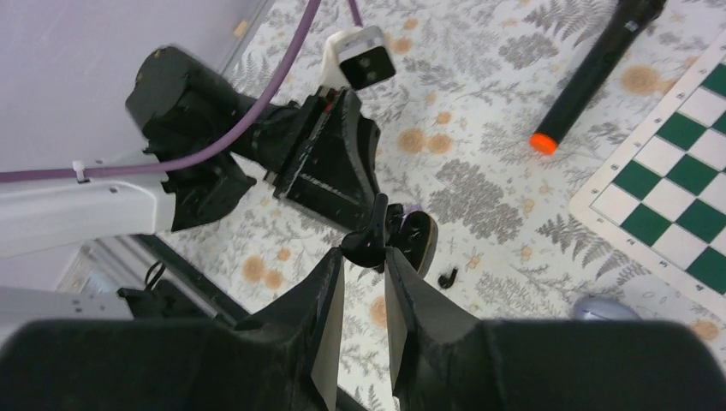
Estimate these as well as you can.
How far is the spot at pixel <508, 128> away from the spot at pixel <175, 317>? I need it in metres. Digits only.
0.559
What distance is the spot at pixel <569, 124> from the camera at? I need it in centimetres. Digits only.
44.3
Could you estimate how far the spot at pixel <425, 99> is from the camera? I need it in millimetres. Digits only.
536
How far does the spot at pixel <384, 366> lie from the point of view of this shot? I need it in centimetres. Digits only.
47.0
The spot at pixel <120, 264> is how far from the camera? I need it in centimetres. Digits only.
65.7
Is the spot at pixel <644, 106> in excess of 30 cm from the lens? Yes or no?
yes
